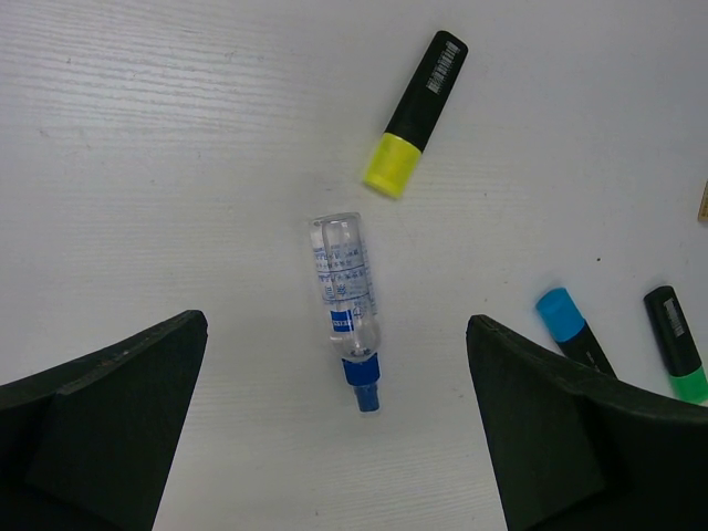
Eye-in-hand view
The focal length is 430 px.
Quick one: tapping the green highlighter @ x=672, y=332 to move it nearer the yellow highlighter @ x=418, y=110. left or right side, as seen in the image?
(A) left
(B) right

B

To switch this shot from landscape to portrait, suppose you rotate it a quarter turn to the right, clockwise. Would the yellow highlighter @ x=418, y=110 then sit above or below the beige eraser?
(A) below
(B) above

B

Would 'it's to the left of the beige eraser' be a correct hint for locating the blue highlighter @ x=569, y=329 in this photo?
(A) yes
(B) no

A

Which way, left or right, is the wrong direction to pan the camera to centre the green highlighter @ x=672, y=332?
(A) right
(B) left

B

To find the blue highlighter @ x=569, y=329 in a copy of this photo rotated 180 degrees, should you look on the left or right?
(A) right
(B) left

B

